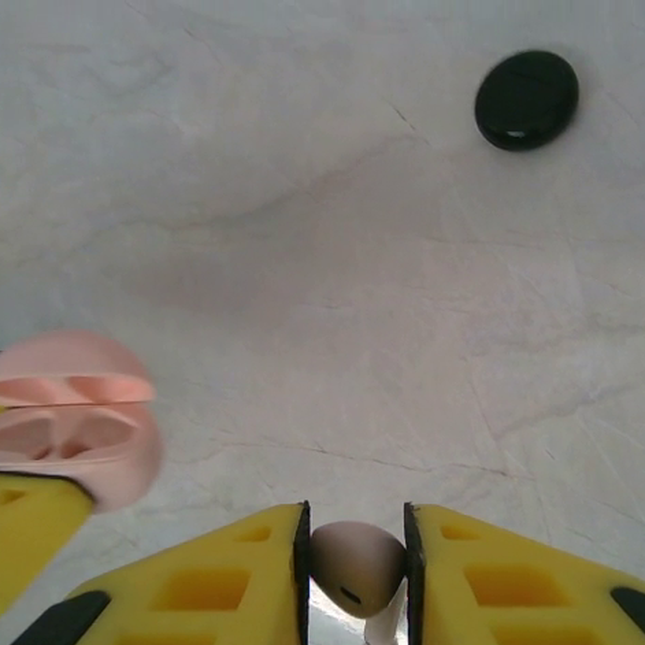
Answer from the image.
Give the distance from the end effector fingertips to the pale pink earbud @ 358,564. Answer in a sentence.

The straight-line distance between the gripper tips and the pale pink earbud @ 358,564 is 7 millimetres.

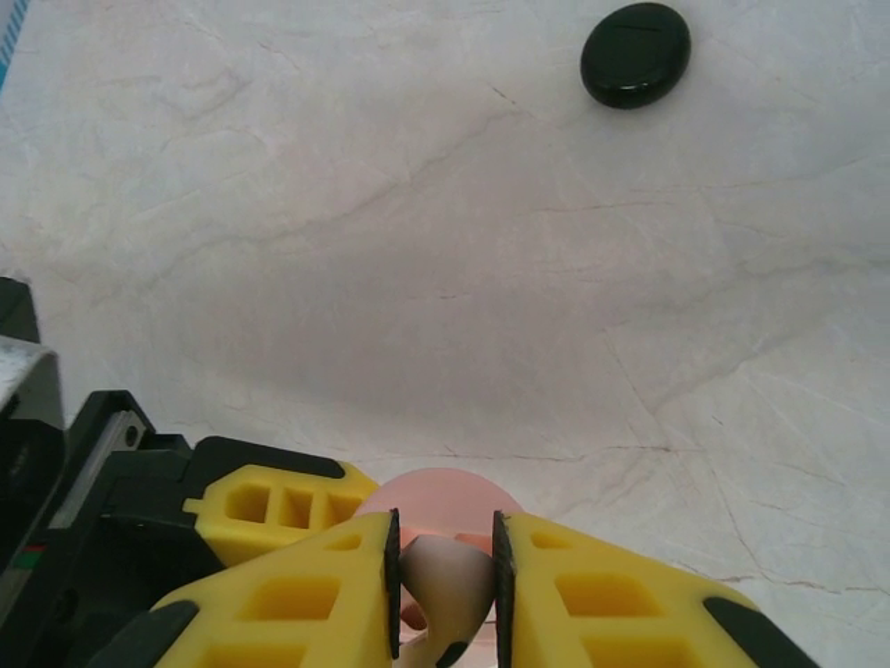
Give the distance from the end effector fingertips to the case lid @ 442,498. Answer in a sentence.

The straight-line distance between the gripper tips and the case lid @ 442,498 is 34 millimetres.

